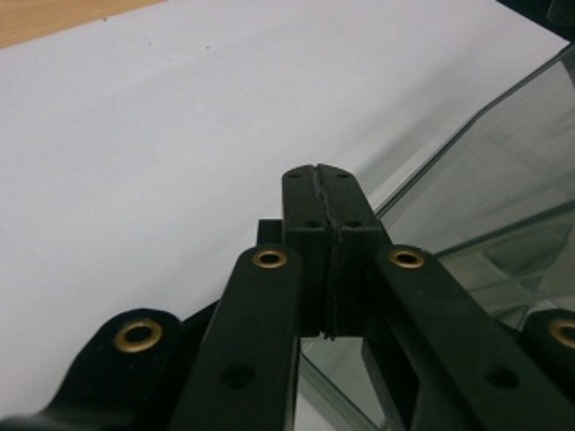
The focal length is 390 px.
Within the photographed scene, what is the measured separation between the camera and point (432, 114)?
31.5 centimetres

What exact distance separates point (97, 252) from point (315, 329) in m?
0.14

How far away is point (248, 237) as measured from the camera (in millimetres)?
214

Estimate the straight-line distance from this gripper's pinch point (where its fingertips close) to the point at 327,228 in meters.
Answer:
0.02

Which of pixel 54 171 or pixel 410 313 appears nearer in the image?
pixel 410 313

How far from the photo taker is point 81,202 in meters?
0.20

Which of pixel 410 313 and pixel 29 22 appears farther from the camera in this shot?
pixel 29 22

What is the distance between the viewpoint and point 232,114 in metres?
0.27

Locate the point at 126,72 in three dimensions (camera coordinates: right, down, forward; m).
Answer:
(-0.111, -0.098, 0.267)

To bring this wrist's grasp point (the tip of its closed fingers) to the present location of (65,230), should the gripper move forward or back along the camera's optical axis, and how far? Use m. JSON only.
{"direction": "forward", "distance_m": 0.083}

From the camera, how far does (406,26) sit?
0.39 metres

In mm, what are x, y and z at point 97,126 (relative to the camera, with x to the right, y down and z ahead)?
(-115, -54, 236)

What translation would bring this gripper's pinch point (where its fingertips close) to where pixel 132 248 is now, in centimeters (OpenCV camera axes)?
(-8.8, 1.5, 8.5)

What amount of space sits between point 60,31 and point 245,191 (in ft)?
0.70

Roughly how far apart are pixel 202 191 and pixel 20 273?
0.316ft

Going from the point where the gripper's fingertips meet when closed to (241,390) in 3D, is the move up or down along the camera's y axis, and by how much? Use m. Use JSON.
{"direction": "down", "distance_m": 0.021}

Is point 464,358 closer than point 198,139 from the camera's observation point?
Yes

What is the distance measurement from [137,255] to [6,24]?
240mm

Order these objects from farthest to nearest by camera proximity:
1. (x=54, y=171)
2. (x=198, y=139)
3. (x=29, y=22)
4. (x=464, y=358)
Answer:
1. (x=29, y=22)
2. (x=198, y=139)
3. (x=54, y=171)
4. (x=464, y=358)

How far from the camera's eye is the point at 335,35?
35.1cm

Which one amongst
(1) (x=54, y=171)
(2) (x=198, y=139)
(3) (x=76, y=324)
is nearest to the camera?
(3) (x=76, y=324)

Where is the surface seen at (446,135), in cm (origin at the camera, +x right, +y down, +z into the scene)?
(12.4, -6.2, 30.3)

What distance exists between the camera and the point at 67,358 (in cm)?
16.3

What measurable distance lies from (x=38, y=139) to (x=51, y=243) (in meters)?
0.07

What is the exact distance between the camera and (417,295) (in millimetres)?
68

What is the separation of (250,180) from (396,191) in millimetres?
97

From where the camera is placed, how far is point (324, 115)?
0.29 metres
